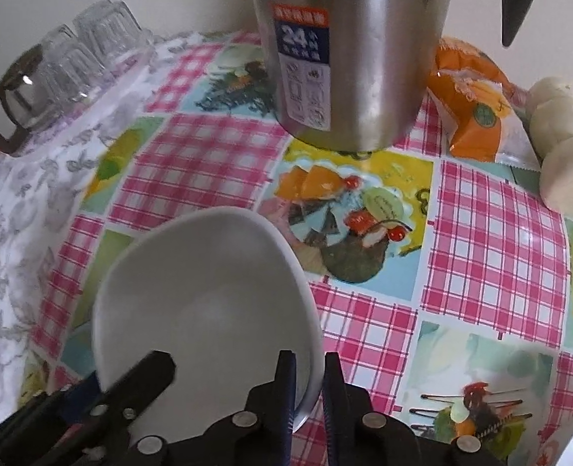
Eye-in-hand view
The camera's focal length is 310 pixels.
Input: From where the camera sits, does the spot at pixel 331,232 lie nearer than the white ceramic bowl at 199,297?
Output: nope
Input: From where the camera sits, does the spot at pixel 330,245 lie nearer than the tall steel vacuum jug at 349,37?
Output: nope
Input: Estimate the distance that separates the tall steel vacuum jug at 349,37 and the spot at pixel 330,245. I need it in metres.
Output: 0.129 m
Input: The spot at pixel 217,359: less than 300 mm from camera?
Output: yep
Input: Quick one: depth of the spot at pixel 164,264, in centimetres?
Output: 15.5 cm
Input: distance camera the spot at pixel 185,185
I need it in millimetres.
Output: 231 mm
